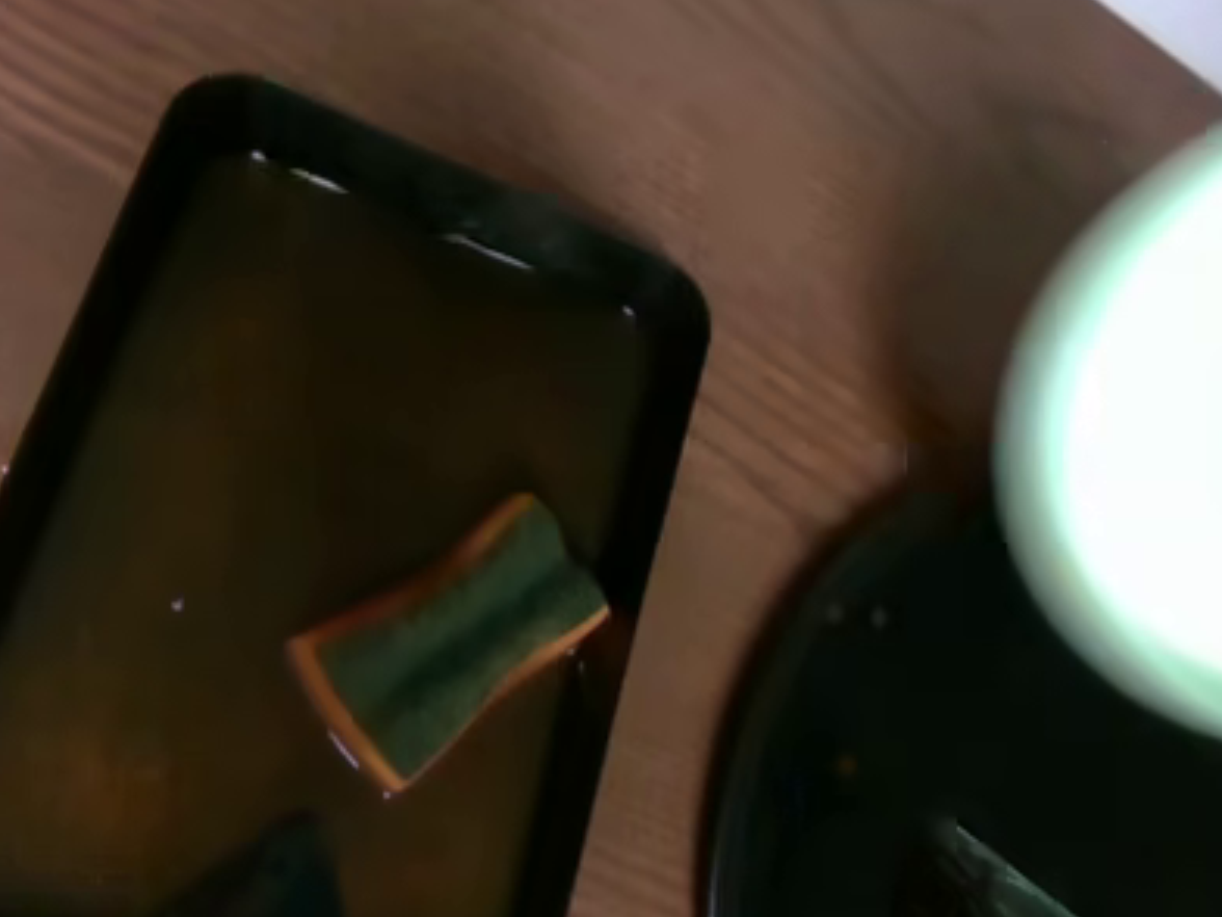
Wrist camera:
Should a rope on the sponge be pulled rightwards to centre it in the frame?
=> yes
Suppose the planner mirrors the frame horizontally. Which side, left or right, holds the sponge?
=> right
